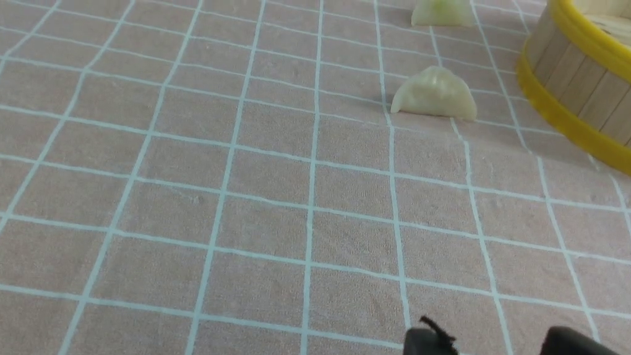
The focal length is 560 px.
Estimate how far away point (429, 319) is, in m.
0.259
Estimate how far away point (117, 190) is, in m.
0.286
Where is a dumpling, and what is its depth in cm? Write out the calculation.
Location: (433, 93)
Edges: (399, 88), (471, 95)
Apparent size = √((471 − 399)² + (95 − 88)²) = 72 px
Actual size ≈ 5.0 cm
Distance = focal length × actual size / apparent size = 560 × 5.0 / 72 = 38.9 cm
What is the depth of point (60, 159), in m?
0.295
